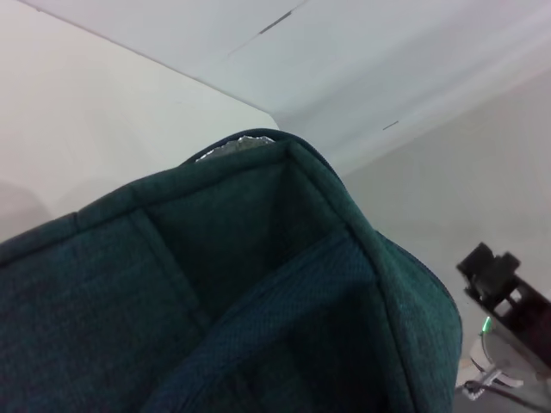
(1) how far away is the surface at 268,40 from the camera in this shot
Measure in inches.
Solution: 24.2 inches.
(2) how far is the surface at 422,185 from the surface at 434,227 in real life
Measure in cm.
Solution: 12.4 centimeters.
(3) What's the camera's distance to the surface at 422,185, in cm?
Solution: 145.4 centimeters.
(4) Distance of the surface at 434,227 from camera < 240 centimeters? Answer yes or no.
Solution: Yes.
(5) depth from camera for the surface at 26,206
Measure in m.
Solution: 0.314 meters.
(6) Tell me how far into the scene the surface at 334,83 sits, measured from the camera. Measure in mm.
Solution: 824 millimeters.
